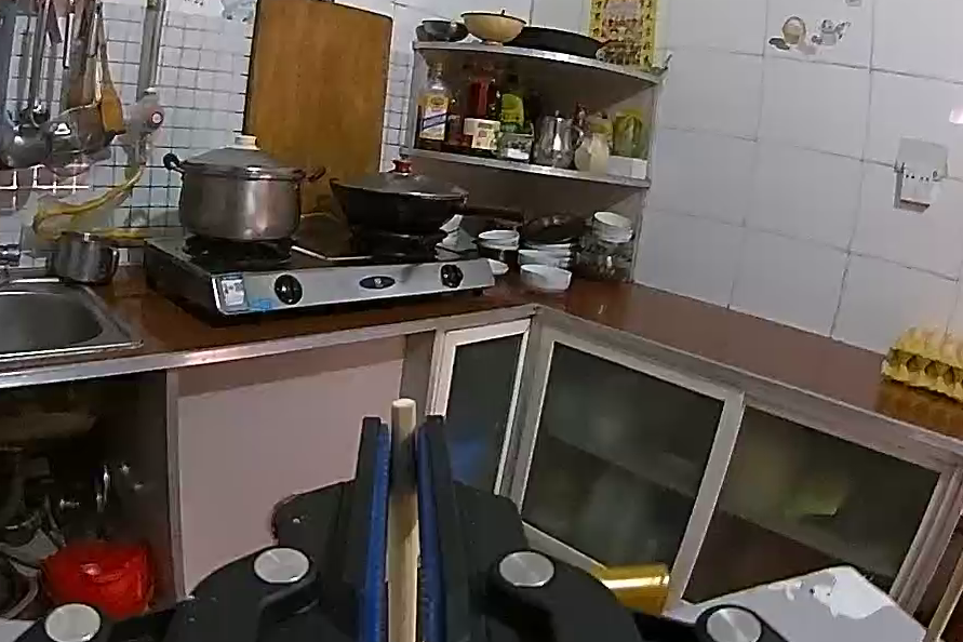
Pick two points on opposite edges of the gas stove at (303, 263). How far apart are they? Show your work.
Real size: about 64.0 cm
Opposite edges: (148, 279), (435, 251)
Size in the image = sqrt((435 - 148)^2 + (279 - 251)^2) = 288 px
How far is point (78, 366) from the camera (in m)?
0.871
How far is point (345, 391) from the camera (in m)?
1.316
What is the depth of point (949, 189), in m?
1.272
